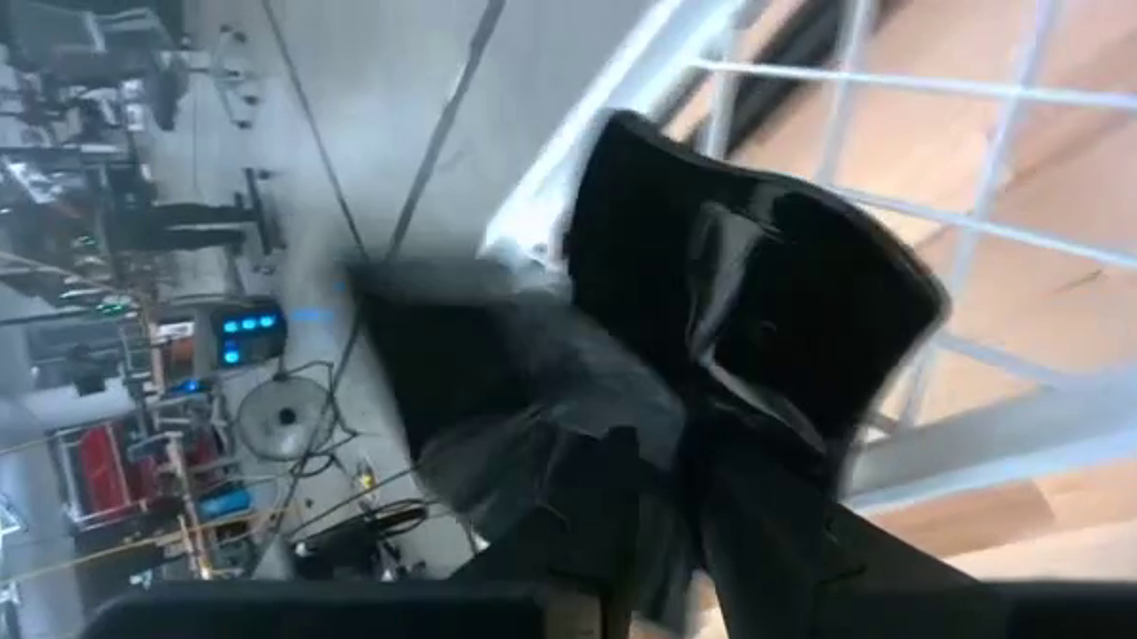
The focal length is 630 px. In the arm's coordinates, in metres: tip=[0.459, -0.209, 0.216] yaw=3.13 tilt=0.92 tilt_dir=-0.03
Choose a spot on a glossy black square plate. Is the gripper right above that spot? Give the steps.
Glossy black square plate: pixel (764, 304)
Going straight down, the gripper lands at: (1091, 284)
Gap right in the picture ~ 0.006 m (measured in the arm's xy plane; from this camera angle, the point appears left of the landing spot)
Gap up in the picture ~ 0.026 m (measured in the arm's xy plane; from this camera angle, the point appears below the landing spot)
Picture right, in the arm's axes = (cos(yaw), sin(yaw)) = (cos(3.13), sin(3.13)) = (-1.000, 0.012)
Picture up, in the arm's axes = (-sin(yaw), cos(yaw)) = (-0.012, -1.000)
Move = gap right * picture right + gap up * picture up = 0.006 * (-1.000, 0.012) + 0.026 * (-0.012, -1.000) = (-0.006, -0.026) m
New position = tip + move = (0.459, -0.209) + (-0.006, -0.026) = (0.453, -0.235) m
Length of the move = sqrt((-0.006)**2 + (-0.026)**2) = 0.027 m
Lined up (within 0.02 m)? 0.027 >= 0.02, so no
